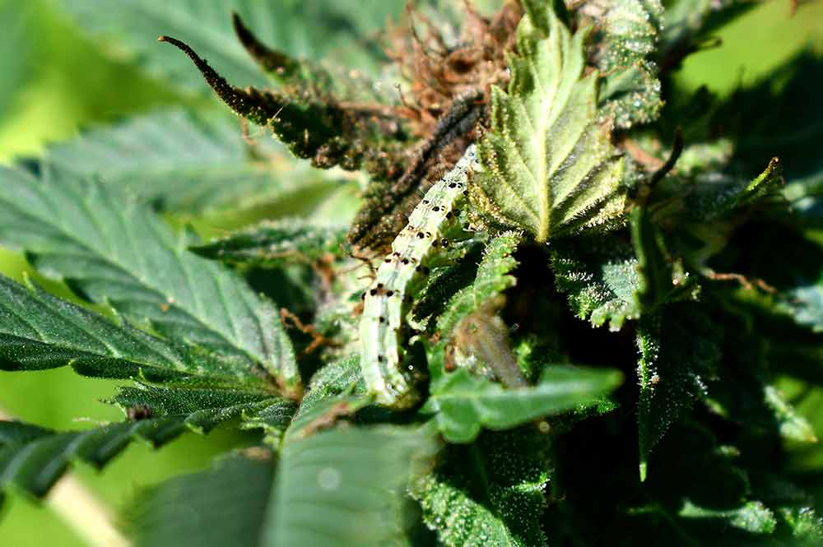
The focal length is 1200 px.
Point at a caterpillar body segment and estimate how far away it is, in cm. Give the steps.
Pixel: (404, 283)
Opposite edges: (372, 391), (471, 147)
Size in pixels = √((471 - 372)² + (391 - 147)²) = 263 px
Real size ≈ 2.7 cm
Depth = focal length · real size / size in pixels = 1200 · 2.7 / 263 = 12.3 cm
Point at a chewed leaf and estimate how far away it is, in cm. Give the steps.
Pixel: (313, 122)
Opposite edges: (158, 39), (400, 159)
Size in pixels = √((400 - 158)² + (159 - 39)²) = 270 px
Real size ≈ 2.9 cm
Depth = focal length · real size / size in pixels = 1200 · 2.9 / 270 = 12.9 cm
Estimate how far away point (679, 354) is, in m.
0.128
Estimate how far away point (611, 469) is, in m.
0.135
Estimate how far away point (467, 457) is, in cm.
12.0
